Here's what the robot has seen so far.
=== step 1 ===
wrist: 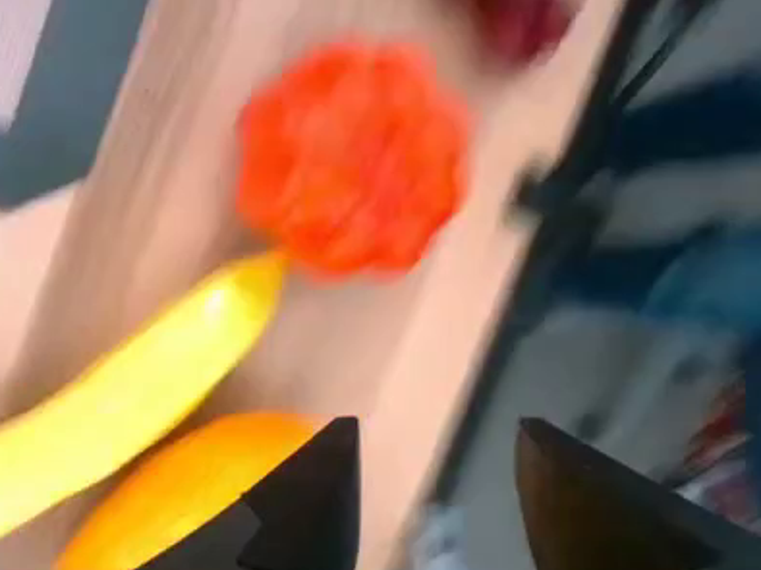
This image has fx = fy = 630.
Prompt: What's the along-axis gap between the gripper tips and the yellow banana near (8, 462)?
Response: 5.8 cm

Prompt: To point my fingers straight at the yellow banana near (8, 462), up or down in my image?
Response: down

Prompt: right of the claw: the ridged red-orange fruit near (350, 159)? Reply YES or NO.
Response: NO

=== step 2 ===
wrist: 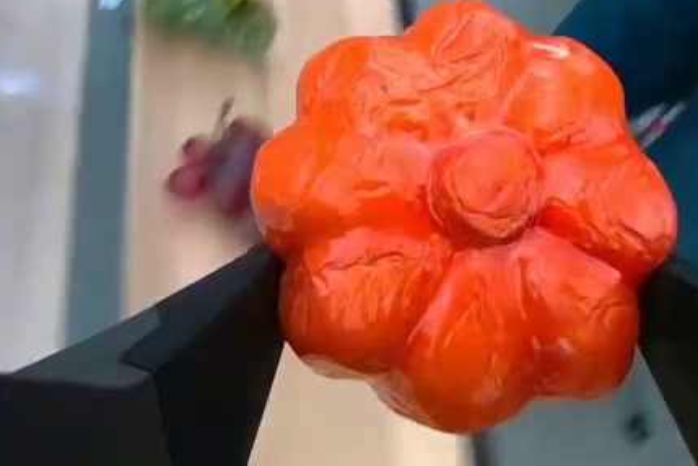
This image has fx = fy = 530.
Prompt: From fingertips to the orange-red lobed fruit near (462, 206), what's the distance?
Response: 3.2 cm

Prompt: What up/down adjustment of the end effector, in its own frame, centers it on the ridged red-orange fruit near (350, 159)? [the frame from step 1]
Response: up by 4.1 cm

